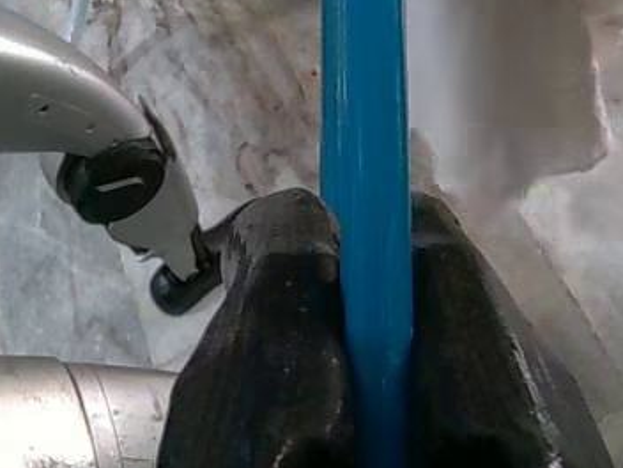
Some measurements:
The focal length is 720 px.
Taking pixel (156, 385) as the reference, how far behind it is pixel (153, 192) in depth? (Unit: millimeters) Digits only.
197
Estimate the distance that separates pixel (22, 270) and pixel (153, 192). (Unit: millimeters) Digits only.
486
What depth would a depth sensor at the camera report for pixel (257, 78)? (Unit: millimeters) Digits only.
948
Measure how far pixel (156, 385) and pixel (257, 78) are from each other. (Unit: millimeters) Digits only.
666
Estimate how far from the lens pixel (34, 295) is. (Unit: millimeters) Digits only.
925
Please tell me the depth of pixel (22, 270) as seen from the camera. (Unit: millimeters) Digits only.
941
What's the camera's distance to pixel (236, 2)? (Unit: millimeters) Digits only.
997
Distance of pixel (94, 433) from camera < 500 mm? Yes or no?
Yes
